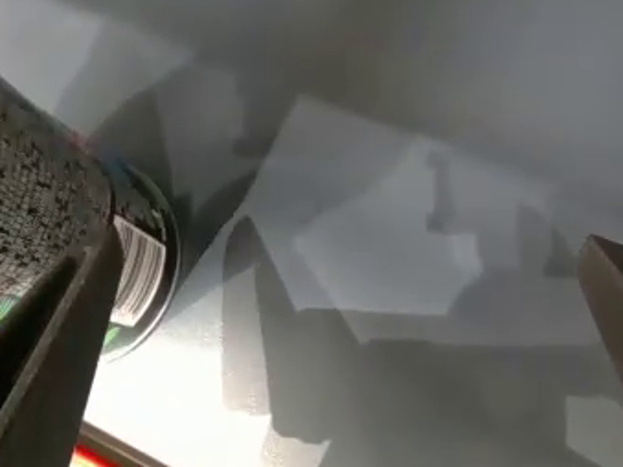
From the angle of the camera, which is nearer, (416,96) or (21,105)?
(21,105)

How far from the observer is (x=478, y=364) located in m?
0.17

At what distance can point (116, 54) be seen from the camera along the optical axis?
22.4cm

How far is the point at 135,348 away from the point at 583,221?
0.14 metres

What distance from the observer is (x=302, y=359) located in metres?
0.18

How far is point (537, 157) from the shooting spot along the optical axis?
7.38 inches

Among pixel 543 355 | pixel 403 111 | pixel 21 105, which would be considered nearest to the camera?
pixel 21 105

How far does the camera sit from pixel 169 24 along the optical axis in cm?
22.3

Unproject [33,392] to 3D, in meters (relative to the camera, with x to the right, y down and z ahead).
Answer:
(-0.038, 0.022, 0.081)

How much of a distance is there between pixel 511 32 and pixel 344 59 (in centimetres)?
5.5

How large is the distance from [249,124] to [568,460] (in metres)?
0.14

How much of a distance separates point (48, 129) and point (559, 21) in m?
0.16

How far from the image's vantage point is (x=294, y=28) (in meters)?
0.21

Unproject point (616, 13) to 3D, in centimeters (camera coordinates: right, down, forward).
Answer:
(9.8, -7.1, 19.6)

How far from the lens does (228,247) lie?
19.5 centimetres

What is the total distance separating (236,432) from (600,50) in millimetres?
166

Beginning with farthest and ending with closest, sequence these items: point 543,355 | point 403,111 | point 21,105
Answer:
point 403,111 > point 543,355 > point 21,105

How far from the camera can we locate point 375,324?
180 millimetres

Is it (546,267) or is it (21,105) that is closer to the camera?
(21,105)

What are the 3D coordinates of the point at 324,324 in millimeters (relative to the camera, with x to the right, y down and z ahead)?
(4, 28, 183)

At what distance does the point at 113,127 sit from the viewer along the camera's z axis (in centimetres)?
21.6

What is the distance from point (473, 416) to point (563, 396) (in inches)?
1.02
